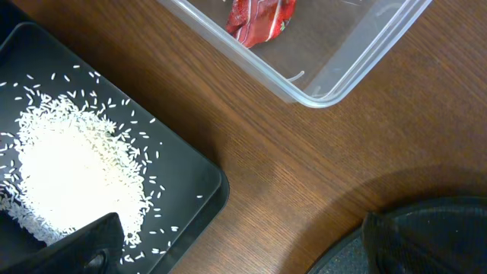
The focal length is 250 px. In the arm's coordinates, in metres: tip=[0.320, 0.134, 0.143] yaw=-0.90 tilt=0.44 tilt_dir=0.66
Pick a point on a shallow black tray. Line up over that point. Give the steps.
Shallow black tray: at (34, 55)
Where the gripper would land: (242, 168)
Offset right in the image ≈ -0.202 m
Offset up in the image ≈ 0.108 m
Image right, in the arm's axes = (cos(yaw), sin(yaw)) = (cos(-0.90), sin(-0.90)) = (0.622, -0.783)
Image up, in the arm's axes = (-sin(yaw), cos(yaw)) = (0.783, 0.622)
Move = offset right × image right + offset up × image up = -0.202 × (0.622, -0.783) + 0.108 × (0.783, 0.622) = (-0.041, 0.225) m
Goal = tip + move = (0.320, 0.134) + (-0.041, 0.225) = (0.279, 0.359) m
Length of the move = √((-0.041)² + 0.225²) = 0.229 m
Already lined up (within 0.02 m)? 0.229 ≥ 0.02, so no
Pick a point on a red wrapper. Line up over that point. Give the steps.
Red wrapper: at (259, 18)
Where the gripper would land: (242, 168)
Offset right in the image ≈ 0.014 m
Offset up in the image ≈ 0.136 m
Image right, in the arm's axes = (cos(yaw), sin(yaw)) = (cos(-0.90), sin(-0.90)) = (0.622, -0.783)
Image up, in the arm's axes = (-sin(yaw), cos(yaw)) = (0.783, 0.622)
Move = offset right × image right + offset up × image up = 0.014 × (0.622, -0.783) + 0.136 × (0.783, 0.622) = (0.115, 0.074) m
Goal = tip + move = (0.320, 0.134) + (0.115, 0.074) = (0.435, 0.208) m
Length of the move = √(0.115² + 0.074²) = 0.137 m
Already lined up (within 0.02 m)? 0.137 ≥ 0.02, so no
